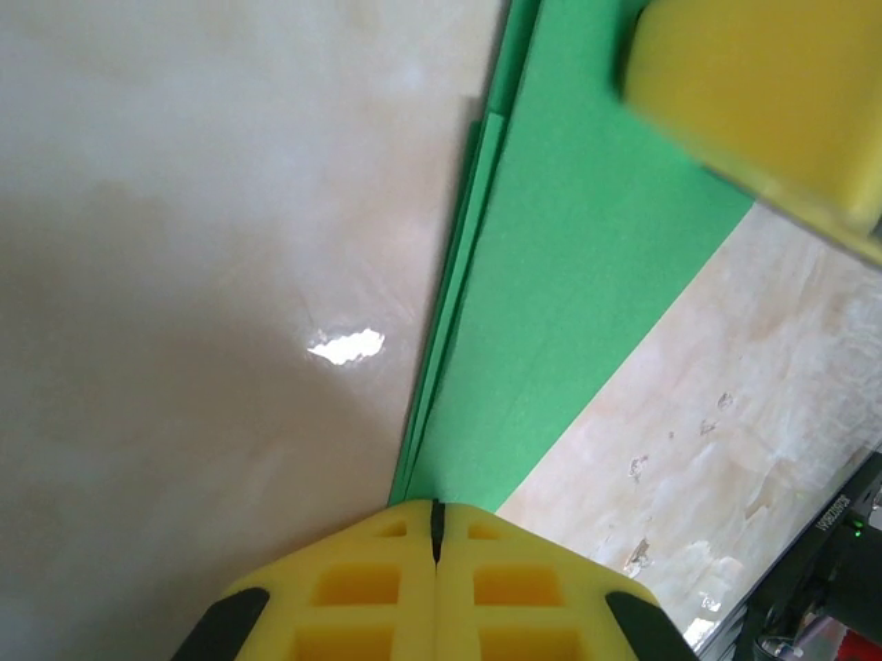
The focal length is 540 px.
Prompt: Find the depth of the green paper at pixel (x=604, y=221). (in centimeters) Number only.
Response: 9.8

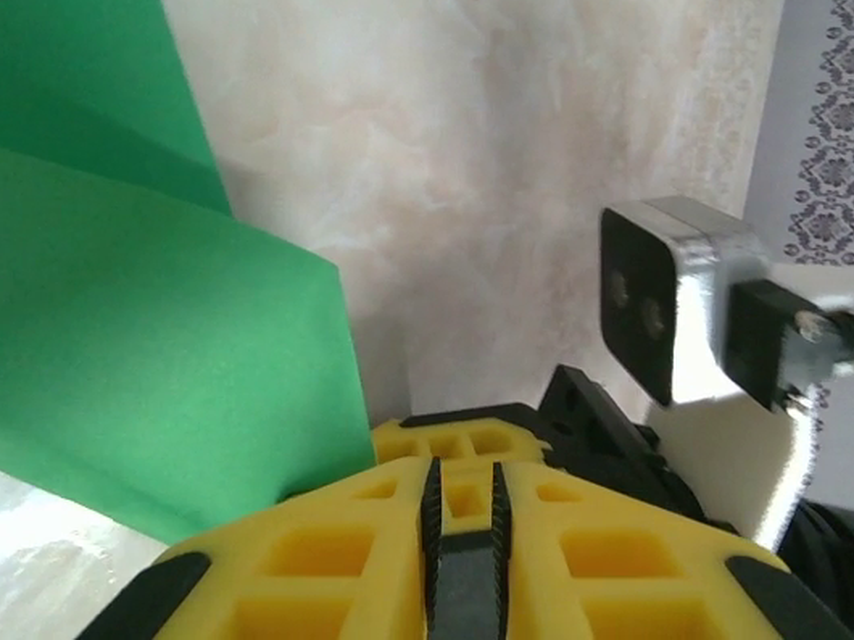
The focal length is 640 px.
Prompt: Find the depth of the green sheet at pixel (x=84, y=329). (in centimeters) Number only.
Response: 9.7

